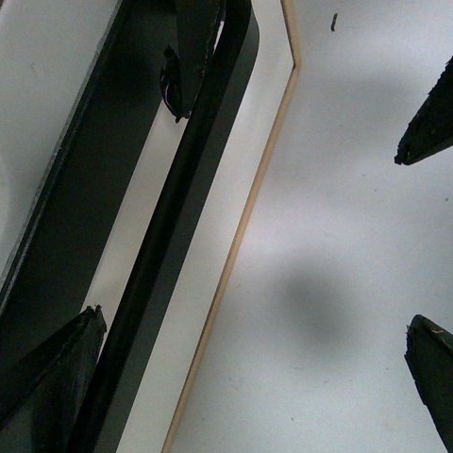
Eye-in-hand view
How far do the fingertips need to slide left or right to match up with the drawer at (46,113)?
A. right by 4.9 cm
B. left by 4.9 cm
B
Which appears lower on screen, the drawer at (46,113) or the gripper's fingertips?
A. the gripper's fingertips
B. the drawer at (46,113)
A
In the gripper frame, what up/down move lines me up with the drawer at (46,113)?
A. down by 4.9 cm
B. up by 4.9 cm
B
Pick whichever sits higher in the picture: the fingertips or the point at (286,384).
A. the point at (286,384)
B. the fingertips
B
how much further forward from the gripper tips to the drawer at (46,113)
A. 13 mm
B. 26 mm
A
